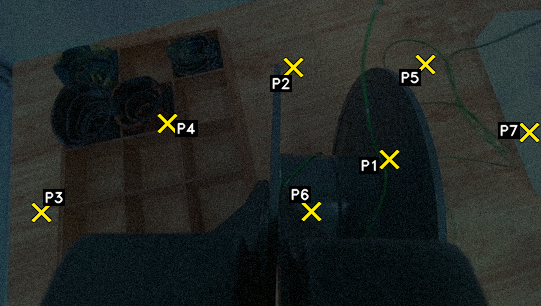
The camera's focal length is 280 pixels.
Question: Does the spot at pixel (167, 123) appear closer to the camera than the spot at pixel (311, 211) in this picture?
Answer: nope

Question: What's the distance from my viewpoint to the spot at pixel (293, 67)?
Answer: 48.6 cm

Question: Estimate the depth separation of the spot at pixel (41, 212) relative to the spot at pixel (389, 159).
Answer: 27.3 cm

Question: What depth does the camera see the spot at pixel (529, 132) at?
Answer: 39.8 cm

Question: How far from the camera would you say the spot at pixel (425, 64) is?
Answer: 47.7 cm

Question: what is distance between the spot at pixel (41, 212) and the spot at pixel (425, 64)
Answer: 67.0 cm

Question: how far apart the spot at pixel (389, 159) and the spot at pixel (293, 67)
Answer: 37.8 cm

